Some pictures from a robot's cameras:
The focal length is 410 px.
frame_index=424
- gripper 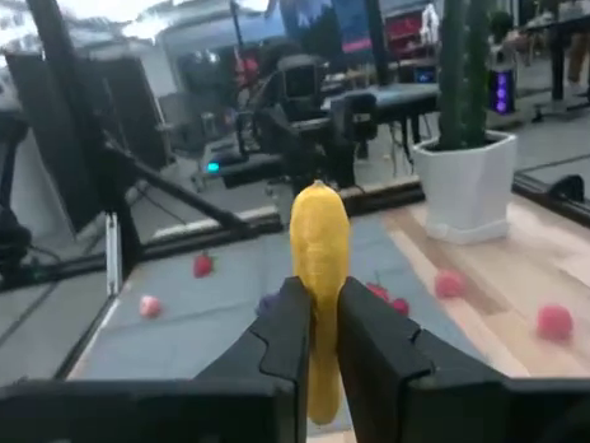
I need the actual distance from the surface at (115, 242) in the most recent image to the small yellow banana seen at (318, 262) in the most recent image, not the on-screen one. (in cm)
I get 73 centimetres.
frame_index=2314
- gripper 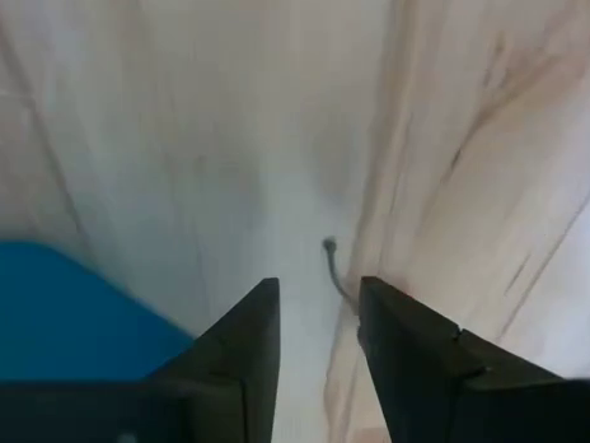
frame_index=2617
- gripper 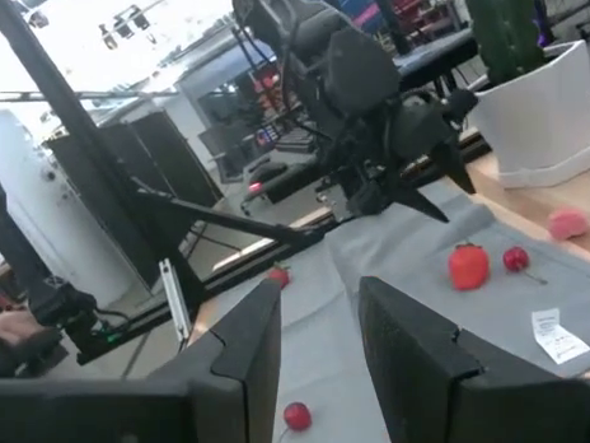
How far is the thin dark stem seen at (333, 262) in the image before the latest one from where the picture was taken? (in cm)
14 centimetres from the camera.
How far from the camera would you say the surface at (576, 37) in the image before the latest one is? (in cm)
That's 10 centimetres.
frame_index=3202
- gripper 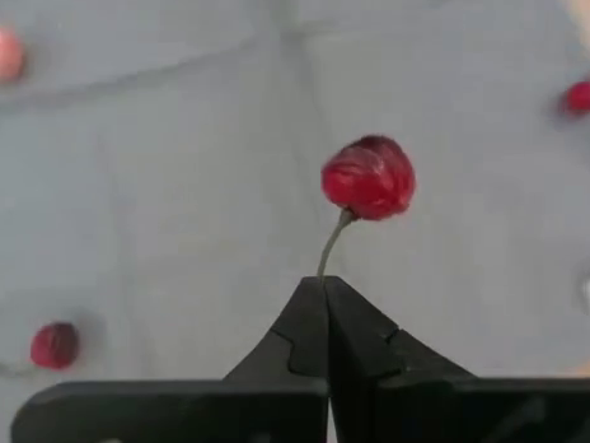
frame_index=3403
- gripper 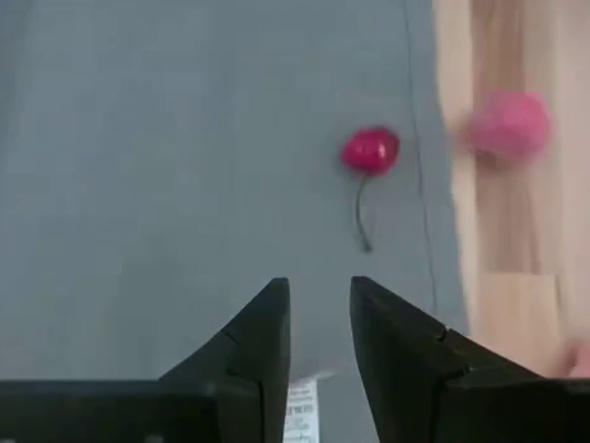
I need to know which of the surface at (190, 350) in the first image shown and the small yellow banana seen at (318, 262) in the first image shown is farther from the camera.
I'd go with the surface at (190, 350) in the first image shown.
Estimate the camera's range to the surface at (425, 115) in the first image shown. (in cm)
The camera is 121 centimetres from the surface at (425, 115) in the first image shown.
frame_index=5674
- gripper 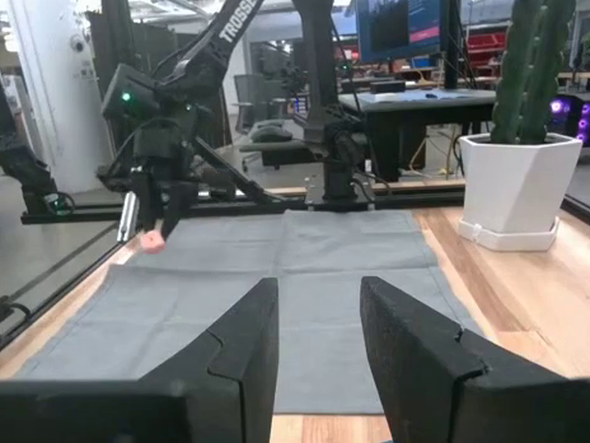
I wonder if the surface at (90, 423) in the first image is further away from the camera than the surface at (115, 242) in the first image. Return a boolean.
false
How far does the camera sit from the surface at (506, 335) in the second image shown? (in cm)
Roughly 18 centimetres from the viewpoint.
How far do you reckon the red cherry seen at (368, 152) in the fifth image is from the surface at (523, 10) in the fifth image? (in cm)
About 12 centimetres, straight-line.
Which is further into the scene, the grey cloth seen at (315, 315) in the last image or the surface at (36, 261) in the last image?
Farther: the surface at (36, 261) in the last image
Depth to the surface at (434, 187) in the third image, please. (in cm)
Roughly 69 centimetres from the viewpoint.
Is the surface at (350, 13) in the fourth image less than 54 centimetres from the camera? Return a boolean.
true
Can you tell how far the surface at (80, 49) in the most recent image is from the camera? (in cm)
367 centimetres from the camera.
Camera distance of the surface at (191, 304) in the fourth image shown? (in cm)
Maybe 22 centimetres.
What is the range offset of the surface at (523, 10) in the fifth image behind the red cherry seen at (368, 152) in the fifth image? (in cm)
Roughly 4 centimetres.
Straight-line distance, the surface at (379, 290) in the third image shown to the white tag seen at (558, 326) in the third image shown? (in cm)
Close to 31 centimetres.
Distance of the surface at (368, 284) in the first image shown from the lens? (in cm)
About 49 centimetres from the camera.
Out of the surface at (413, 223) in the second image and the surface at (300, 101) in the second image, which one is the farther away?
the surface at (413, 223) in the second image
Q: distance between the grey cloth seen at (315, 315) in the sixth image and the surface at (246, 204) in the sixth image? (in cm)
That's roughly 38 centimetres.
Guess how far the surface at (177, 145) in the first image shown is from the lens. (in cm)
Roughly 468 centimetres from the viewpoint.
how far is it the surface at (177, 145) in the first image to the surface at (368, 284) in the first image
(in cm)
I'd say 453 centimetres.
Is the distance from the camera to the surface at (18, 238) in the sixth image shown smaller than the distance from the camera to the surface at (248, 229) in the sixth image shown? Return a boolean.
false
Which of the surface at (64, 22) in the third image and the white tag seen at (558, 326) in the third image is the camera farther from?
The surface at (64, 22) in the third image lies farther out.
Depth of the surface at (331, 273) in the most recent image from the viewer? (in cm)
Maybe 53 centimetres.
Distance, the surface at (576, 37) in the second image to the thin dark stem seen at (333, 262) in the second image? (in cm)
Roughly 9 centimetres in a straight line.
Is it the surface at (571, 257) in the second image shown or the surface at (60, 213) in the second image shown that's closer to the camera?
The surface at (60, 213) in the second image shown is in front.
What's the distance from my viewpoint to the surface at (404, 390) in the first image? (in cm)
Close to 6 centimetres.
